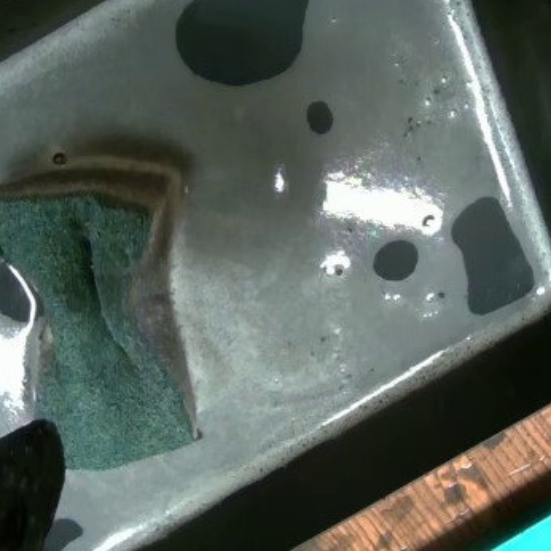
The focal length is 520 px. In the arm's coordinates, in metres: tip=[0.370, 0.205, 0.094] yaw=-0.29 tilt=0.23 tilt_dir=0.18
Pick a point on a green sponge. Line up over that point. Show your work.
Green sponge: at (69, 238)
Spot straight below the gripper: (258, 270)
Offset right in the picture ≈ -0.052 m
Offset up in the picture ≈ 0.023 m
Picture right, in the arm's axes = (cos(yaw), sin(yaw)) = (cos(-0.29), sin(-0.29)) = (0.958, -0.286)
Picture up, in the arm's axes = (-sin(yaw), cos(yaw)) = (0.286, 0.958)
Move = offset right · picture right + offset up · picture up = -0.052 · (0.958, -0.286) + 0.023 · (0.286, 0.958) = (-0.043, 0.037) m
Target = tip + move = (0.370, 0.205) + (-0.043, 0.037) = (0.327, 0.242) m
Length of the move = √((-0.043)² + 0.037²) = 0.057 m
Lined up already (within 0.02 m)? 0.057 ≥ 0.02, so no
